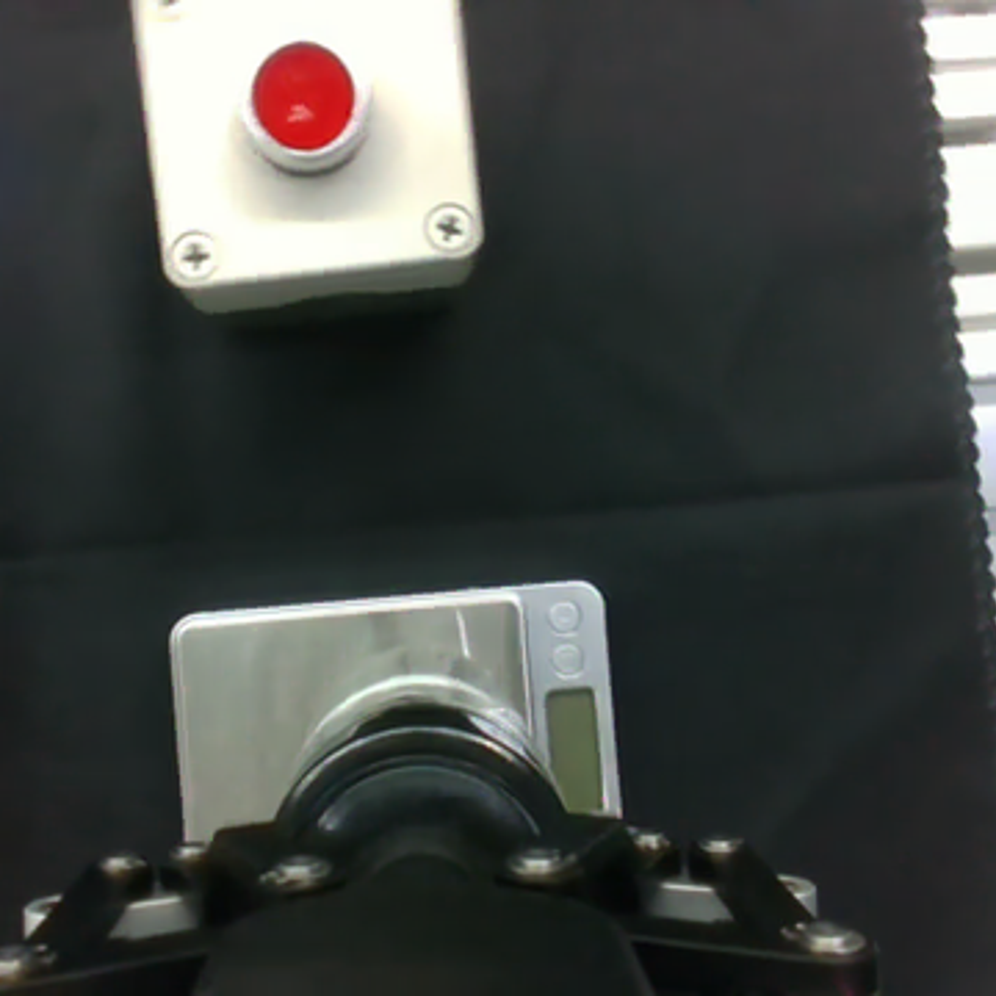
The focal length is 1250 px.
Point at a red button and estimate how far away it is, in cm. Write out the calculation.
Position in the image: (302, 95)
Opposite edges: (267, 61), (340, 133)
Span in the image = √((340 − 267)² + (133 − 61)²) = 103 px
Real span ≈ 2.2 cm
Depth = focal length × real span ÷ span in the image = 1250 × 2.2 ÷ 103 = 26.7 cm
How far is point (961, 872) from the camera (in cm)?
38.2
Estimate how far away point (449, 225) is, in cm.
29.4
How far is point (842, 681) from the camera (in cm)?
38.2
